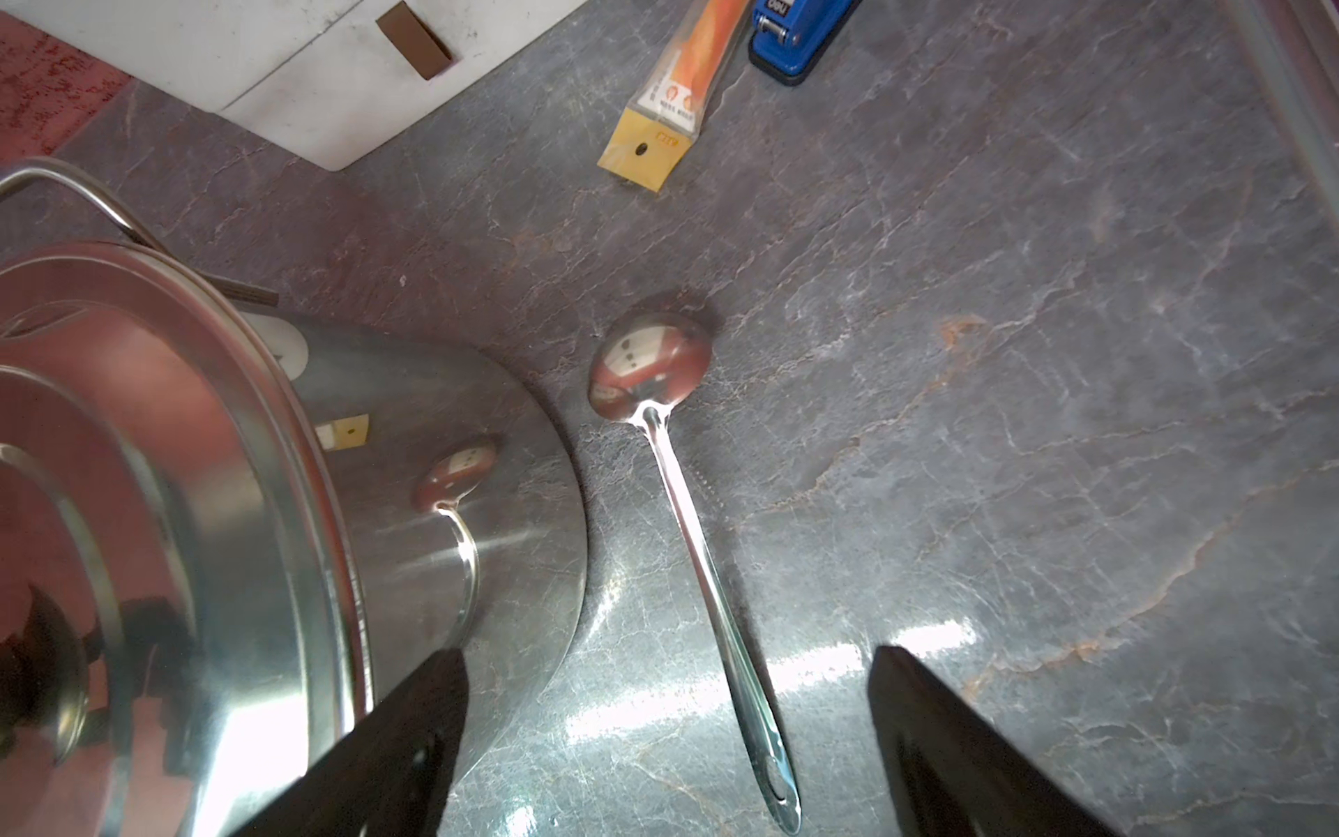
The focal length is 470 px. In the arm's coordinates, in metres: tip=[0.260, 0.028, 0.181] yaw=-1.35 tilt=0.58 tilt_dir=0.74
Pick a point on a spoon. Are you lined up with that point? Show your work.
Spoon: at (695, 536)
Spot straight below the gripper: (760, 520)
Offset right in the picture ≈ -0.035 m
Offset up in the picture ≈ -0.009 m
Picture right, in the arm's axes = (cos(yaw), sin(yaw)) = (cos(-1.35), sin(-1.35)) = (0.219, -0.976)
Picture up, in the arm's axes = (-sin(yaw), cos(yaw)) = (0.976, 0.219)
Move = offset right * picture right + offset up * picture up = -0.035 * (0.219, -0.976) + (-0.009) * (0.976, 0.219) = (-0.016, 0.032) m
Target = tip + move = (0.260, 0.028) + (-0.016, 0.032) = (0.244, 0.060) m
Length of the move = sqrt((-0.016)^2 + 0.032^2) = 0.036 m
Lined up (within 0.02 m)? 0.036 >= 0.02, so no
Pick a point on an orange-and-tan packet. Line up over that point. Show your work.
Orange-and-tan packet: at (673, 108)
Spot straight below the gripper: (760, 520)
Offset right in the picture ≈ -0.046 m
Offset up in the picture ≈ 0.213 m
Picture right, in the arm's axes = (cos(yaw), sin(yaw)) = (cos(-1.35), sin(-1.35)) = (0.219, -0.976)
Picture up, in the arm's axes = (-sin(yaw), cos(yaw)) = (0.976, 0.219)
Move = offset right * picture right + offset up * picture up = -0.046 * (0.219, -0.976) + 0.213 * (0.976, 0.219) = (0.198, 0.092) m
Target = tip + move = (0.260, 0.028) + (0.198, 0.092) = (0.458, 0.120) m
Length of the move = sqrt(0.198^2 + 0.092^2) = 0.218 m
Lined up already (within 0.02 m)? 0.218 >= 0.02, so no
